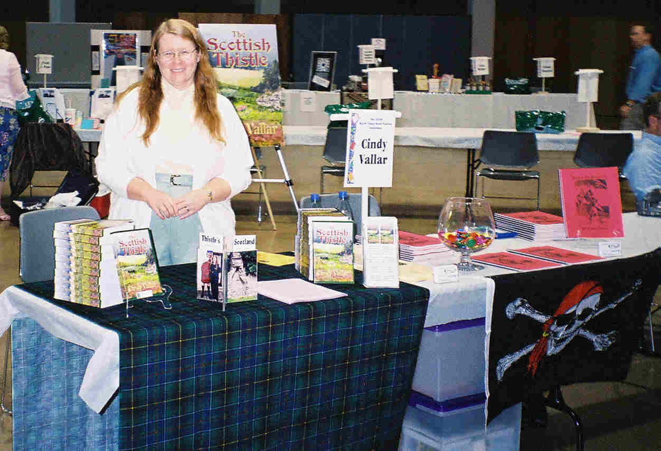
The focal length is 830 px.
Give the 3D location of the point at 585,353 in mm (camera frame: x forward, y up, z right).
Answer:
(2754, -423, 845)

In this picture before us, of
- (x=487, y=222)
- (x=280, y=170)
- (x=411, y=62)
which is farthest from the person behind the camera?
(x=411, y=62)

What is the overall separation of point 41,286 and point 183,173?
60cm

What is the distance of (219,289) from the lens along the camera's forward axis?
205 centimetres

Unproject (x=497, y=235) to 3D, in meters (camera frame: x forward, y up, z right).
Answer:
(3.10, -0.04, 0.62)

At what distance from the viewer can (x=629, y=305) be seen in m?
2.85

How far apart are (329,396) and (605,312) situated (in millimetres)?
1122

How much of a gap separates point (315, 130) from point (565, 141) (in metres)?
2.24

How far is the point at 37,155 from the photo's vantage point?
6.72 m

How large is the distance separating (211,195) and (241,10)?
14.5 meters

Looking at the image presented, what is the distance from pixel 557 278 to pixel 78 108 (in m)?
7.31

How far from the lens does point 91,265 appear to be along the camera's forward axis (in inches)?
79.2

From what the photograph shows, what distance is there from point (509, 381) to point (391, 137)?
0.81m

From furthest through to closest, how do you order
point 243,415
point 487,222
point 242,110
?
point 242,110, point 487,222, point 243,415

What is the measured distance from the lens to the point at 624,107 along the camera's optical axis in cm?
794

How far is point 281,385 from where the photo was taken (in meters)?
2.05

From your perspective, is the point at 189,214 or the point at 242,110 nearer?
the point at 189,214

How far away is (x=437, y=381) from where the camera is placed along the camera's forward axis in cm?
238

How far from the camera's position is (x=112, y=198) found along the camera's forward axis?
2750 mm

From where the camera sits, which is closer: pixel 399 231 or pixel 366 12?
pixel 399 231

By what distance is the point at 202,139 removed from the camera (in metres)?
2.64

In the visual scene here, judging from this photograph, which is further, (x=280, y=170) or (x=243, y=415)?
(x=280, y=170)

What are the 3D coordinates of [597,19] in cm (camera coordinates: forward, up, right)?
(1499, 370, 482)
